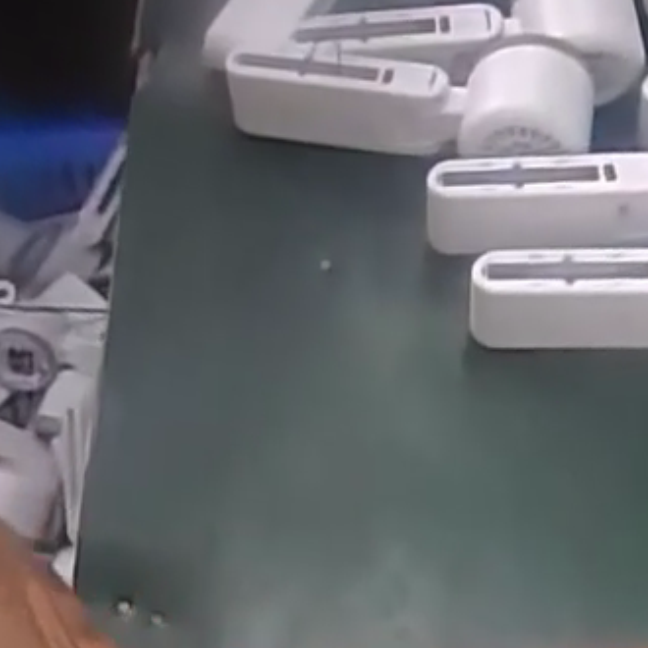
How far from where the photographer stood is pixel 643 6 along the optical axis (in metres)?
0.551

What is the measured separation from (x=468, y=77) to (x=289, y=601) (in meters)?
0.240

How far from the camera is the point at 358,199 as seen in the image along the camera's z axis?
0.526 m

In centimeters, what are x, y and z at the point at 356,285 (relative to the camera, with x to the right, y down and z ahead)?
(1.4, -1.7, 50.2)

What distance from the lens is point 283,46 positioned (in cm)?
52.6

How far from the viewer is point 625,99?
21.09 inches

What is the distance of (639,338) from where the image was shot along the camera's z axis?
0.465 metres

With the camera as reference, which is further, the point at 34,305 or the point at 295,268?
the point at 34,305

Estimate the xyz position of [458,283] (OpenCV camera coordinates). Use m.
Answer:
(0.057, -0.017, 0.497)

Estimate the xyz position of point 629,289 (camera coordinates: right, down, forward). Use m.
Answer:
(0.117, -0.013, 0.449)

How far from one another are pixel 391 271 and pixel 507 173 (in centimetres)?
6.5

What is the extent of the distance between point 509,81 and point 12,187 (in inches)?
23.19

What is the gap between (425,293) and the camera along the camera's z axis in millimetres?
499

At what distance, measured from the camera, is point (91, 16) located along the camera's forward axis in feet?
2.683

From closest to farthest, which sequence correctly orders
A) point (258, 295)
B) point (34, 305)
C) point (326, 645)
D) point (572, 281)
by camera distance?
point (326, 645), point (572, 281), point (258, 295), point (34, 305)

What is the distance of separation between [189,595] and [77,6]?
0.520 metres

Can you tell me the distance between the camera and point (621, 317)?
1.504 ft

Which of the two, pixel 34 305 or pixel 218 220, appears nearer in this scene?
pixel 218 220

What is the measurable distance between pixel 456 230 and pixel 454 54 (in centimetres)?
8.6

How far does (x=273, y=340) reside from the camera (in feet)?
1.601

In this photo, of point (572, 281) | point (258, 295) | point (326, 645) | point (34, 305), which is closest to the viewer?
point (326, 645)

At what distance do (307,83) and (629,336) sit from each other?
0.582 feet
